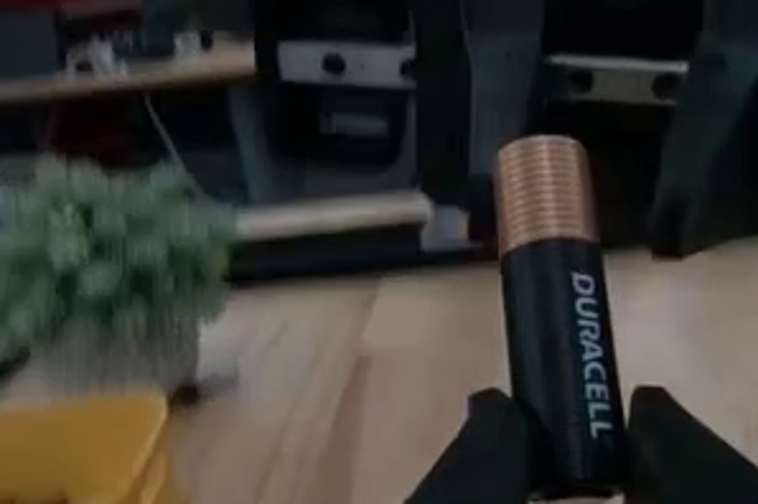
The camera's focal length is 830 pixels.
Copying the photo's arrangement of the black-and-copper Duracell battery at x=555, y=301 and the plant at x=97, y=250 onto a shelf, which side would the plant at x=97, y=250 occupy, left or right?
=> left
Subtracting the camera distance of the plant at x=97, y=250 from that of the black-and-copper Duracell battery at x=555, y=301, is the result negative or positive?
=> negative
A pointer held at the plant at x=97, y=250 should indicate the black-and-copper Duracell battery at x=555, y=301. Which way in the image does it aim horizontally, left or right?
=> right
Which of the plant at x=97, y=250 or the black-and-copper Duracell battery at x=555, y=301 would a compact lightbox more easily hold for photographing?
=> the black-and-copper Duracell battery
